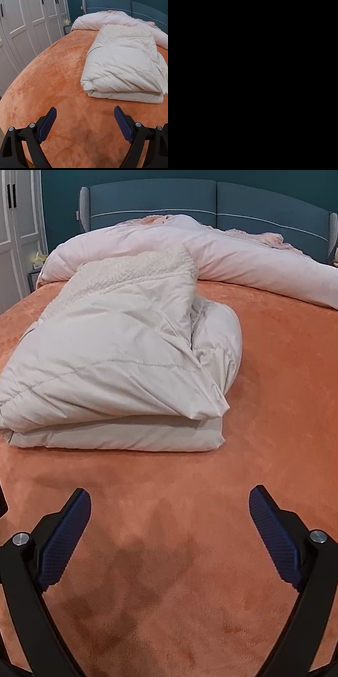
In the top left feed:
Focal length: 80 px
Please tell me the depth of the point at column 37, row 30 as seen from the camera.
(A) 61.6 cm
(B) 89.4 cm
B

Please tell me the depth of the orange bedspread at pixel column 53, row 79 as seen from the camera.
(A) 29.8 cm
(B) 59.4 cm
A

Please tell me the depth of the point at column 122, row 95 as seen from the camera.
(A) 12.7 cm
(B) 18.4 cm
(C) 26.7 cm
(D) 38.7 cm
B

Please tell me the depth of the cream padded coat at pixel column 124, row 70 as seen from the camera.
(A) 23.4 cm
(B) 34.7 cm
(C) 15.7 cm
C

